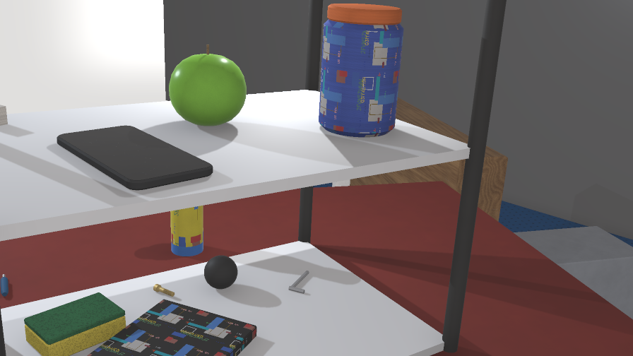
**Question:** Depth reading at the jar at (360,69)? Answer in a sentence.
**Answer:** The camera sees the jar at (360,69) at a depth of 0.665 m.

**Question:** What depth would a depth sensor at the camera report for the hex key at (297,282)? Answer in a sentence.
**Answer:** From the viewpoint of this photo, the hex key at (297,282) is 0.861 m away.

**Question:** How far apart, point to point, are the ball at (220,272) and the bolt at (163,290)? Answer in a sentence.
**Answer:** A string stretched from the ball at (220,272) to the bolt at (163,290) would measure 0.075 m.

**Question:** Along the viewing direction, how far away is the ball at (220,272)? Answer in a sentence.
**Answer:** By my estimate, the ball at (220,272) is 0.819 m from the camera.

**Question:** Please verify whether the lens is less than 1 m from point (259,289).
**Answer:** Yes.

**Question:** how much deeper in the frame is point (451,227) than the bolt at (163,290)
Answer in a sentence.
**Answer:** Measured from the camera, point (451,227) sits behind the bolt at (163,290) by 0.286 m.

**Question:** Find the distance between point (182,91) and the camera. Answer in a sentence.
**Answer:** The estimated depth of point (182,91) from the camera is 0.666 m.

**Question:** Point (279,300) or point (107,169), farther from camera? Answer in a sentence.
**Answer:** Of point (279,300) and point (107,169), the camera is farther from point (279,300).

